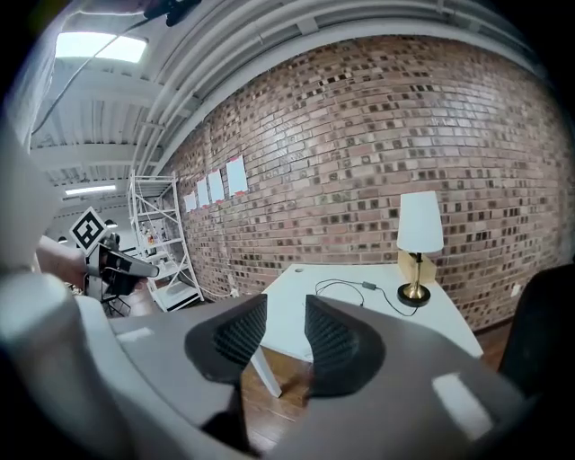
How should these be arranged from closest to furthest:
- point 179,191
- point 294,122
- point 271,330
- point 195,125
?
1. point 271,330
2. point 294,122
3. point 195,125
4. point 179,191

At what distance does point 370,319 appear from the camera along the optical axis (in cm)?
6.1

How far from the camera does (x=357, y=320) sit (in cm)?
6.3

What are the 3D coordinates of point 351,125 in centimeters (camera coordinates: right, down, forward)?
(37.2, -58.5, 61.3)

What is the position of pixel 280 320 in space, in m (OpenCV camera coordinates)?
(-0.019, 0.327, 0.428)

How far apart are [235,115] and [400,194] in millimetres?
1379

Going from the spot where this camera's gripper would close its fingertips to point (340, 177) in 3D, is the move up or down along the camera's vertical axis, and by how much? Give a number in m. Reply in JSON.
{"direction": "up", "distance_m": 0.341}

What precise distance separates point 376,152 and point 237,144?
1.018 m

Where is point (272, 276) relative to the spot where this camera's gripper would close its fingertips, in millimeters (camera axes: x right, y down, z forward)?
(-101, 333, 949)

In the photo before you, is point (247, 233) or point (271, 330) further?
point (247, 233)

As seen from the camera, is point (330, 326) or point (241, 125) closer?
point (330, 326)

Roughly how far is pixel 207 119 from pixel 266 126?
0.907 m

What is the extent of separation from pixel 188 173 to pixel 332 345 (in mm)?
1995

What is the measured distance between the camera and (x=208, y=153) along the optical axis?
1177 millimetres

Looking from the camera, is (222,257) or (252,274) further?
(222,257)

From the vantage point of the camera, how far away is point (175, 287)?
189.9 centimetres

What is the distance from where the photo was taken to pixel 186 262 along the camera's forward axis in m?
1.707

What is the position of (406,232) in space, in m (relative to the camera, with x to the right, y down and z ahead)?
(0.381, 0.012, 0.346)

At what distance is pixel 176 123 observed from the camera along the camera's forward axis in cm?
137.9

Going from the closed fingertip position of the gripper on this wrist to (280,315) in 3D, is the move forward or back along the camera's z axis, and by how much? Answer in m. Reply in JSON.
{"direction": "forward", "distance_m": 0.346}

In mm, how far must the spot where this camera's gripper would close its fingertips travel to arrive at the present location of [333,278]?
643

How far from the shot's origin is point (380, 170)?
60.1 centimetres

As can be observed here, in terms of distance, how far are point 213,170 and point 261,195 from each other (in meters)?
0.663

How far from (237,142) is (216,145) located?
0.973 feet

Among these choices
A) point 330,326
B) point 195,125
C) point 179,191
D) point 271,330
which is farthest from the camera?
point 179,191

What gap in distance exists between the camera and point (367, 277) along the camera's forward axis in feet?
1.943

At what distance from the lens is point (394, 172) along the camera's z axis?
56.9 cm
